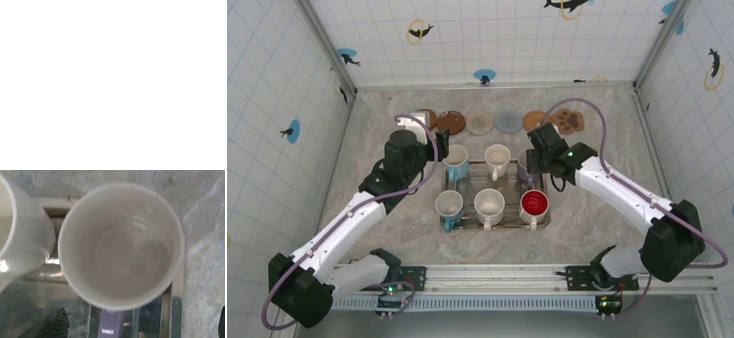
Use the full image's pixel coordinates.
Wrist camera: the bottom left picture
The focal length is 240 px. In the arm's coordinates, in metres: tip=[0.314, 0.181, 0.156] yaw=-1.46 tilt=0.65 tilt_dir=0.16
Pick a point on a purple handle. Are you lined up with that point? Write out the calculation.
Purple handle: pixel (110, 331)
Spot straight below the gripper: (146, 305)
Gap right in the picture ~ -0.028 m
Gap up in the picture ~ -0.021 m
Picture right, in the arm's axes = (cos(yaw), sin(yaw)) = (cos(-1.46), sin(-1.46)) = (0.111, -0.994)
Picture up, in the arm's axes = (-sin(yaw), cos(yaw)) = (0.994, 0.111)
Move = gap right * picture right + gap up * picture up = -0.028 * (0.111, -0.994) + (-0.021) * (0.994, 0.111) = (-0.024, 0.026) m
New position = tip + move = (0.314, 0.181) + (-0.024, 0.026) = (0.290, 0.207) m
Distance to move = sqrt((-0.024)**2 + 0.026**2) = 0.035 m
Lined up (within 0.02 m)? 0.035 >= 0.02, so no
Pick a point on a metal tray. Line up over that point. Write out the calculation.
Metal tray: pixel (175, 331)
Spot straight below the gripper: (146, 305)
Gap right in the picture ~ 0.026 m
Gap up in the picture ~ -0.033 m
Picture right, in the arm's axes = (cos(yaw), sin(yaw)) = (cos(-1.46), sin(-1.46)) = (0.111, -0.994)
Picture up, in the arm's axes = (-sin(yaw), cos(yaw)) = (0.994, 0.111)
Move = gap right * picture right + gap up * picture up = 0.026 * (0.111, -0.994) + (-0.033) * (0.994, 0.111) = (-0.030, -0.030) m
New position = tip + move = (0.314, 0.181) + (-0.030, -0.030) = (0.284, 0.151) m
Distance to move = sqrt((-0.030)**2 + (-0.030)**2) = 0.042 m
Lined up to begin with (within 0.02 m)? 0.042 >= 0.02, so no
